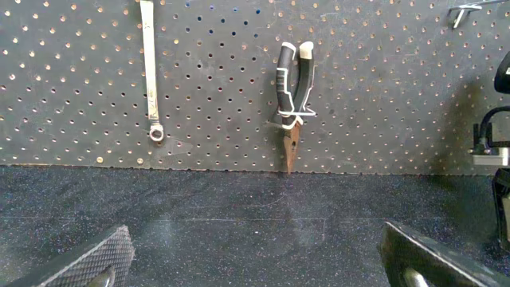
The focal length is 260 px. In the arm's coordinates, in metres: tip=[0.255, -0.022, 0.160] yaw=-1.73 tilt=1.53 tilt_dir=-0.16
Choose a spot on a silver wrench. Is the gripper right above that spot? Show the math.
Silver wrench: pixel (149, 72)
Going straight down, the gripper lands: below the picture
Gap right in the picture: about -0.132 m
Gap up in the picture: about 0.226 m
Picture right, in the arm's axes = (cos(yaw), sin(yaw)) = (cos(-1.73), sin(-1.73)) = (-0.159, -0.987)
Picture up, in the arm's axes = (-sin(yaw), cos(yaw)) = (0.987, -0.159)
Move = gap right * picture right + gap up * picture up = -0.132 * (-0.159, -0.987) + 0.226 * (0.987, -0.159) = (0.244, 0.094) m
New position = tip + move = (0.255, -0.022) + (0.244, 0.094) = (0.499, 0.072) m
Length of the move = sqrt(0.244^2 + 0.094^2) = 0.261 m
Lined up (within 0.02 m)? 0.261 >= 0.02, so no
